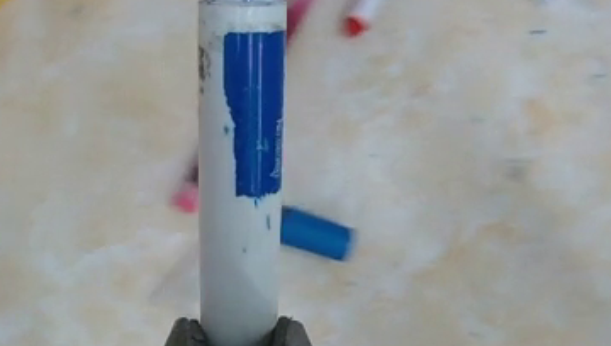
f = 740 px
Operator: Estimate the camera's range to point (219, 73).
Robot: 4.6 inches
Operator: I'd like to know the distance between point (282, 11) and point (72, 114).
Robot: 7.8 inches
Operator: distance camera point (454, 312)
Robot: 12.6 inches
